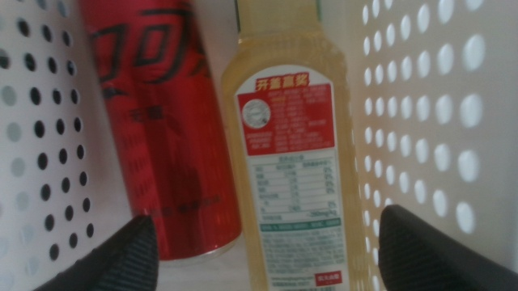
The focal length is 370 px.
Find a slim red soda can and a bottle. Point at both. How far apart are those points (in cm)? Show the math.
Slim red soda can: pixel (160, 100), depth ≈ 17.4 cm
Bottle: pixel (286, 89), depth ≈ 16.0 cm
Gap across the image ≈ 5.9 cm
Depth gap = 17.4 − 16.0 = 1.4 cm
Distance = √(gap across the image² + depth gap²) = √(5.9² + 1.4²) = 6.1 cm
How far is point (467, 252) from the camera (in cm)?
8.6
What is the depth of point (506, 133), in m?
0.097
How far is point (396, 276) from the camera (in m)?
0.108
